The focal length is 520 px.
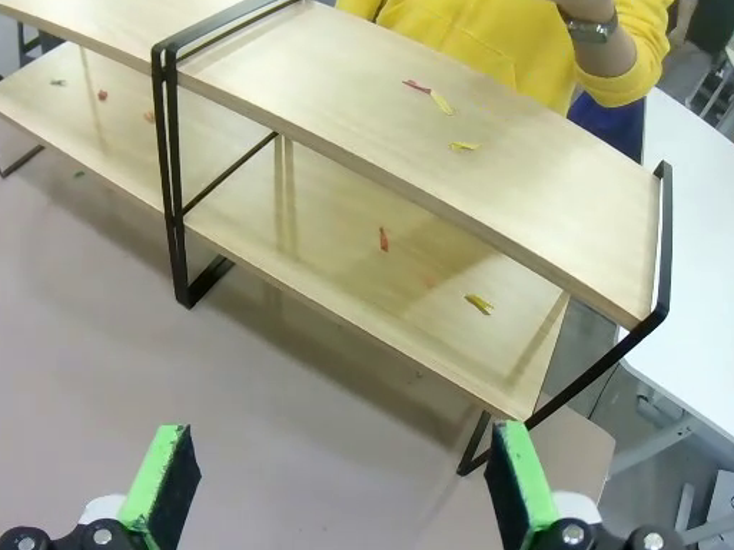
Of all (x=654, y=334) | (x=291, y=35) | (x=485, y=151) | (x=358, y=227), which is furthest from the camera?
(x=654, y=334)

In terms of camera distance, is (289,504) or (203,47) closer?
(203,47)

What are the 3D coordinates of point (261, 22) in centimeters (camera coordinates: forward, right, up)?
(42.4, -9.3, 23.0)

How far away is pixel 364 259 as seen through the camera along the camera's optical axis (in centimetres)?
52.2

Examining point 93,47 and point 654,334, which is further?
point 654,334

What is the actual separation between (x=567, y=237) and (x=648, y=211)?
4.50 inches

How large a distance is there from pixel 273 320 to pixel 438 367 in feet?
0.840

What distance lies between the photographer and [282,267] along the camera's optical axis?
496 millimetres

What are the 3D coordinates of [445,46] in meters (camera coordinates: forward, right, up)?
(0.753, 0.127, 0.358)

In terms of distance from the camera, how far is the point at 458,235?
573mm

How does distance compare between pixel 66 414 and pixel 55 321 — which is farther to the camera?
pixel 55 321

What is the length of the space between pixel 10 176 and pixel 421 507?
773 mm

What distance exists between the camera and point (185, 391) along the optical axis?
1.845 feet

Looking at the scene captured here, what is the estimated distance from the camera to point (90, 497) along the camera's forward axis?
0.462 meters

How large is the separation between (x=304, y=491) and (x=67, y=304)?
0.380 m

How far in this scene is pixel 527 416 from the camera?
17.89 inches

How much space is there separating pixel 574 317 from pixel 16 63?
278.0 centimetres

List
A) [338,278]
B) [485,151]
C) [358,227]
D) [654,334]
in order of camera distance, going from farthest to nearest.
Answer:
[654,334]
[358,227]
[338,278]
[485,151]

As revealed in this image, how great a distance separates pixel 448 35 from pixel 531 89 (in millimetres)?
153

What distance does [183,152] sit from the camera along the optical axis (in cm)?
56.0

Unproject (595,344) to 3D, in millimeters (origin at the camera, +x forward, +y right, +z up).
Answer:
(1732, 828, -244)

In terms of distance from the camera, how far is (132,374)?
55.7 centimetres

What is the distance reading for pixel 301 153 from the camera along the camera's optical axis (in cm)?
59.9
